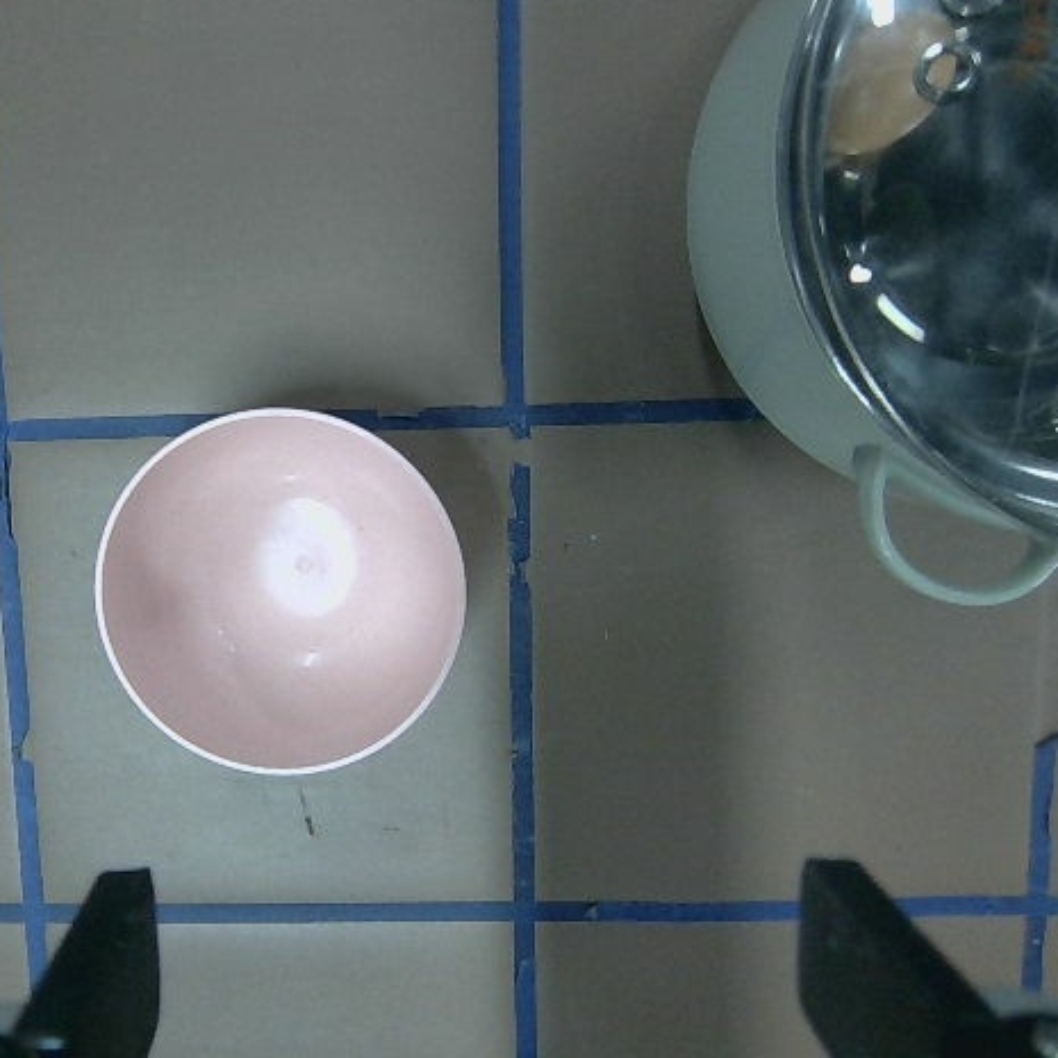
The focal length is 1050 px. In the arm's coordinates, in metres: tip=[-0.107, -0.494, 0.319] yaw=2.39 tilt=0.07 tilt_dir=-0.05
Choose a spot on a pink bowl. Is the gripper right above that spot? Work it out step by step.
Pink bowl: at (278, 569)
Going straight down, the gripper lands at: (454, 566)
Offset right in the picture ≈ -0.078 m
Offset up in the picture ≈ -0.014 m
Picture right, in the arm's axes = (cos(yaw), sin(yaw)) = (cos(2.39), sin(2.39)) = (-0.731, 0.683)
Picture up, in the arm's axes = (-sin(yaw), cos(yaw)) = (-0.683, -0.731)
Move = offset right · picture right + offset up · picture up = -0.078 · (-0.731, 0.683) + (-0.014) · (-0.683, -0.731) = (0.067, -0.043) m
Target = tip + move = (-0.107, -0.494) + (0.067, -0.043) = (-0.040, -0.537) m
Distance to move = √(0.067² + (-0.043)²) = 0.080 m
Lined up (within 0.02 m)? 0.080 ≥ 0.02, so no
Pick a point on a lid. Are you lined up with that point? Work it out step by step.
Lid: at (915, 78)
Going straight down, the gripper lands at: (454, 566)
Offset right in the picture ≈ 0.148 m
Offset up in the picture ≈ 0.168 m
Picture right, in the arm's axes = (cos(yaw), sin(yaw)) = (cos(2.39), sin(2.39)) = (-0.731, 0.683)
Picture up, in the arm's axes = (-sin(yaw), cos(yaw)) = (-0.683, -0.731)
Move = offset right · picture right + offset up · picture up = 0.148 · (-0.731, 0.683) + 0.168 · (-0.683, -0.731) = (-0.223, -0.022) m
Target = tip + move = (-0.107, -0.494) + (-0.223, -0.022) = (-0.330, -0.516) m
Distance to move = √((-0.223)² + (-0.022)²) = 0.224 m
Lined up (within 0.02 m)? 0.224 ≥ 0.02, so no
